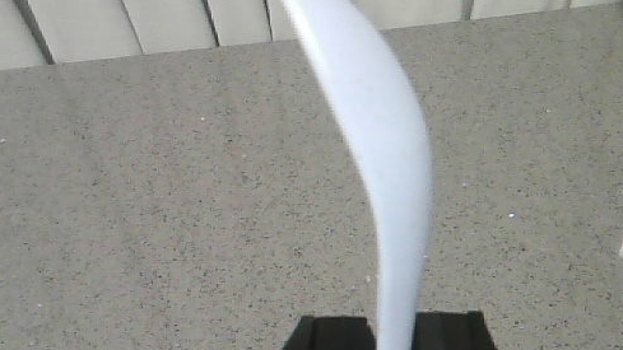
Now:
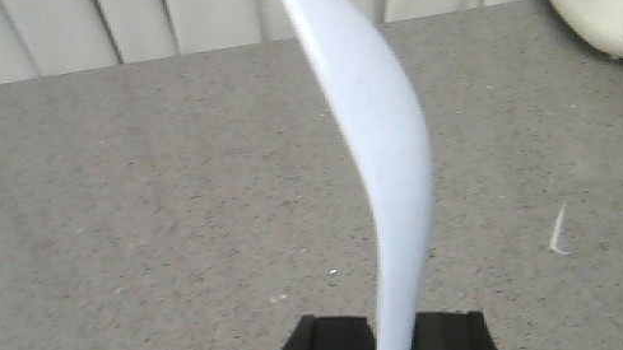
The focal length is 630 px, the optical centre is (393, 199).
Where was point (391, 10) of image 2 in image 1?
[479, 8]
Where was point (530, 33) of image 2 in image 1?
[619, 37]
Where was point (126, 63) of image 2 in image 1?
[220, 46]
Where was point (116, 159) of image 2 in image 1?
[212, 138]
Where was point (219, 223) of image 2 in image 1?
[312, 204]
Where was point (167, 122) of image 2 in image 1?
[260, 105]
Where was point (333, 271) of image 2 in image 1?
hidden
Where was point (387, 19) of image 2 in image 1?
[474, 16]
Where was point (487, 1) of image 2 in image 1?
[576, 2]
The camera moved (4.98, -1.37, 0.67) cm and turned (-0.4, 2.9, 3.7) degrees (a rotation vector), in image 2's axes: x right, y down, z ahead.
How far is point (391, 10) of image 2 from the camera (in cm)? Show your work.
Match in image 1: (479, 8)
Lens distortion: small
Corrected for the turn = (479, 8) rotated by (0.4, -2.9, -3.7) degrees = (434, 0)
Parallax in x = 434 − 391 = 43 px
Pixels from centre = 434 − 393 = 41 px
Depth = (focal length × move right − pixels from centre × move ahead) / parallax = (630 × 4.98 − 41 × 0.67) / 43 = (3137.4 − 27.47) / 43 = 3109.93 / 43 = 72.3 cm
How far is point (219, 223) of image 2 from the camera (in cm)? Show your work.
Match in image 1: (312, 204)
Lens distortion: small
Corrected for the turn = (312, 204) rotated by (0.4, -2.9, -3.7) degrees = (280, 206)
Parallax in x = 280 − 219 = 61 px
Pixels from centre = 280 − 393 = -113 px
Depth = (focal length × move right − pixels from centre × move ahead) / parallax = (630 × 4.98 − (-113) × 0.67) / 61 = (3137.4 − (-75.71)) / 61 = 3213.11 / 61 = 52.7 cm
